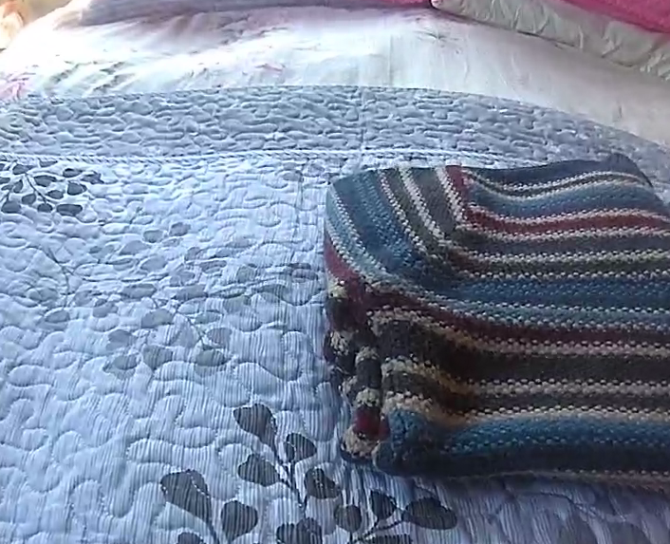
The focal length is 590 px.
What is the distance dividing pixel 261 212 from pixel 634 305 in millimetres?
309

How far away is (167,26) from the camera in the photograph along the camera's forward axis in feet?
3.174

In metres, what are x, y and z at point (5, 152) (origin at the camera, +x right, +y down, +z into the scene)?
(-0.368, -0.158, 0.588)

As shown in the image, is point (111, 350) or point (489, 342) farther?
point (111, 350)

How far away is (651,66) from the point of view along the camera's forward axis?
1045mm

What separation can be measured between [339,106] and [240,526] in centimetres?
52.8

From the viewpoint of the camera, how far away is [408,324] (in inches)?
11.48

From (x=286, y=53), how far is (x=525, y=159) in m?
0.380

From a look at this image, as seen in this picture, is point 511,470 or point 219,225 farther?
point 219,225

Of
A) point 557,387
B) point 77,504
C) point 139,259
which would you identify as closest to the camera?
point 77,504

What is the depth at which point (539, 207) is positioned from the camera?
408mm

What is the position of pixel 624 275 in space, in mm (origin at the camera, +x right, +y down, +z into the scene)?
(184, -6, 342)

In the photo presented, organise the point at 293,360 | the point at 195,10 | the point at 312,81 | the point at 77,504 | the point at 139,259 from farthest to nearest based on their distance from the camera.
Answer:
the point at 195,10, the point at 312,81, the point at 139,259, the point at 293,360, the point at 77,504

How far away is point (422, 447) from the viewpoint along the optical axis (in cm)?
26.2

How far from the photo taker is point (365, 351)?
1.041 feet

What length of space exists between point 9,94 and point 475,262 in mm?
686

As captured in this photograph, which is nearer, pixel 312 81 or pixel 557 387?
pixel 557 387

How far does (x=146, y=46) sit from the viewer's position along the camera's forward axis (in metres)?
0.870

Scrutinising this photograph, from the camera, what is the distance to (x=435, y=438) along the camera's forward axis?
26.8 centimetres

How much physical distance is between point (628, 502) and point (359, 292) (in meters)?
0.189

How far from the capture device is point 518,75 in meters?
0.845

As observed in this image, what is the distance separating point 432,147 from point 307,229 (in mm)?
204

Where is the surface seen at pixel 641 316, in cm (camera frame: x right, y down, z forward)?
(18.3, 1.7, 31.7)
